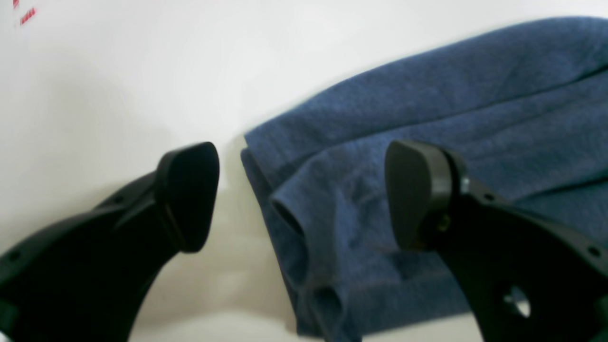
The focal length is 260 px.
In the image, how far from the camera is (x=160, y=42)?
19.1cm

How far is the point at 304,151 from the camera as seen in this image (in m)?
0.189

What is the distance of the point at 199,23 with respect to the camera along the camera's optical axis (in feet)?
0.611

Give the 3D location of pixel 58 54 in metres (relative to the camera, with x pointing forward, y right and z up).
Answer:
(0.196, -0.194, 0.092)

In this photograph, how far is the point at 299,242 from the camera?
0.634 ft

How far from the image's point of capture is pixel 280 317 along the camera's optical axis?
0.692 ft

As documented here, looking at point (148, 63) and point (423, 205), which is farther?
point (148, 63)

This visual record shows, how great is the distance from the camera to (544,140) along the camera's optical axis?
6.64 inches

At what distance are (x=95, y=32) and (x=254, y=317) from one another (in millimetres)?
257

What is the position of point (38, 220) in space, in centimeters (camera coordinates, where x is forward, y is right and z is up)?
(21.5, -23.0, -4.0)

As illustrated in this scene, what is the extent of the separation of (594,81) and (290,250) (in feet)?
0.792

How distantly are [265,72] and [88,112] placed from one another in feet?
0.470

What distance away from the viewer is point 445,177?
0.230 ft

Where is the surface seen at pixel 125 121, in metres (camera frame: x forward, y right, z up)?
(0.200, -0.143, 0.040)

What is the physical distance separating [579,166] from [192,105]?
0.271m

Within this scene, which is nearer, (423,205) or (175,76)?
(423,205)

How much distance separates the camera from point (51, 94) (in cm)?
19.9

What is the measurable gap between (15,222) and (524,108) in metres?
0.413

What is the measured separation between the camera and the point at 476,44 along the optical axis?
0.176m

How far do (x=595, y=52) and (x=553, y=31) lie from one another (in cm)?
3.2
